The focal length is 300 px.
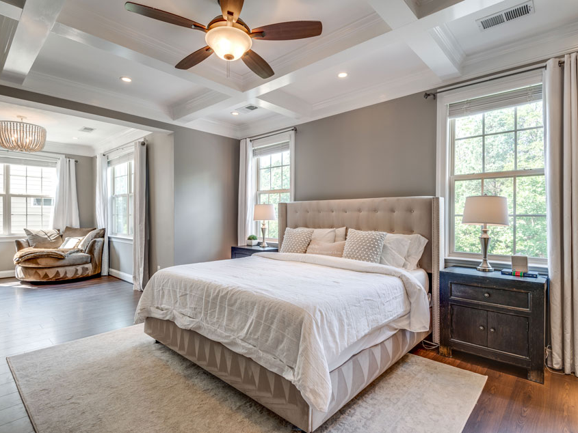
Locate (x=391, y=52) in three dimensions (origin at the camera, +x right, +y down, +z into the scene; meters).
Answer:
(0.96, -1.54, 2.89)

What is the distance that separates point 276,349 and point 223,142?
4194 mm

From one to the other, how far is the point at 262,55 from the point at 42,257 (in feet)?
17.5

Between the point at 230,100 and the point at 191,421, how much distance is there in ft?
10.5

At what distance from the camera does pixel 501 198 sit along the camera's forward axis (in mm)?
2646

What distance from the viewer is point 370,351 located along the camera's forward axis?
210 centimetres

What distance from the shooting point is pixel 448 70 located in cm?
295

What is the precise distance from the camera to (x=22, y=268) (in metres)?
5.30

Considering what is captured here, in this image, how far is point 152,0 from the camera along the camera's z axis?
214 cm

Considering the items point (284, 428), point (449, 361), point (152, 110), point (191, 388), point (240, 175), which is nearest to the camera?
point (284, 428)

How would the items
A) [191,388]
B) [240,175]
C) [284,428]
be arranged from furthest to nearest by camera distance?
[240,175] → [191,388] → [284,428]

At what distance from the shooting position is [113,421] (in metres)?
1.78

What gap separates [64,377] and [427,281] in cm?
320

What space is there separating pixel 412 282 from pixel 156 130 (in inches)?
156

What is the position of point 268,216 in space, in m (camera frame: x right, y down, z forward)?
(-0.31, -0.01, 4.55)

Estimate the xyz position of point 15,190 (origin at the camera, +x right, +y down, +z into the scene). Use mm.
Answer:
(-5672, -532, 6046)

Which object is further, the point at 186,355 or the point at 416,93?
the point at 416,93

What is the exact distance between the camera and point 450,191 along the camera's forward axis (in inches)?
127

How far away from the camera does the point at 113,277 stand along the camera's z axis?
19.9 feet

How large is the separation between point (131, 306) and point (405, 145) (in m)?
4.08

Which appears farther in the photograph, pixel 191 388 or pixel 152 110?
pixel 152 110

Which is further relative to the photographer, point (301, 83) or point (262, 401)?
point (301, 83)

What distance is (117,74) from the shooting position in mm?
3253
